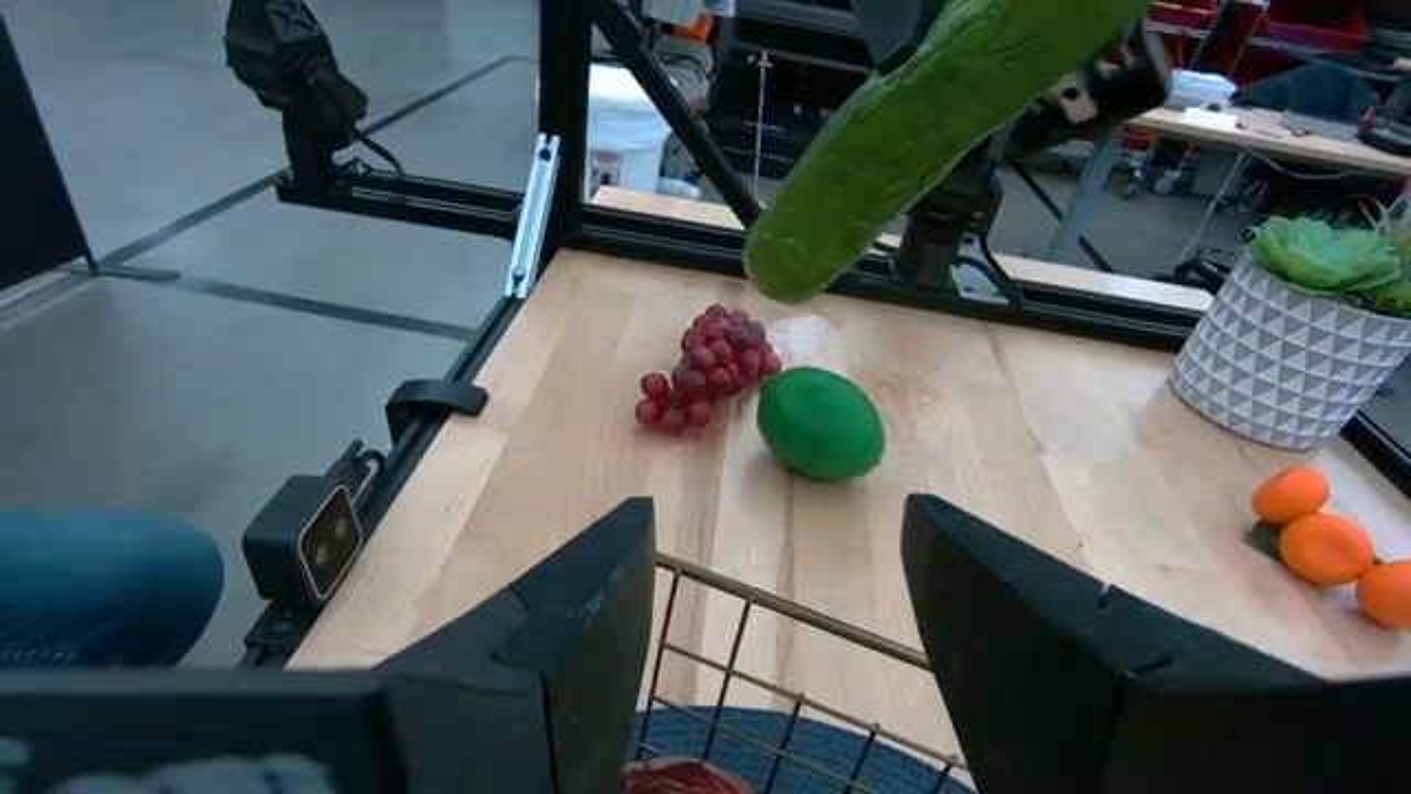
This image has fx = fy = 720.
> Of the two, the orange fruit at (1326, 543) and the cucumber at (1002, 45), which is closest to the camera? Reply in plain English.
When the orange fruit at (1326, 543) and the cucumber at (1002, 45) are compared by distance to the camera, the closer is the cucumber.
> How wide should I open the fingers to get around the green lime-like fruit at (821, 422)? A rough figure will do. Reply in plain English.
The real width of the green lime-like fruit at (821, 422) is roughly 8 cm.
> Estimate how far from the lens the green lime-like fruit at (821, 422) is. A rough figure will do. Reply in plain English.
The green lime-like fruit at (821, 422) sits 44 cm from the camera.
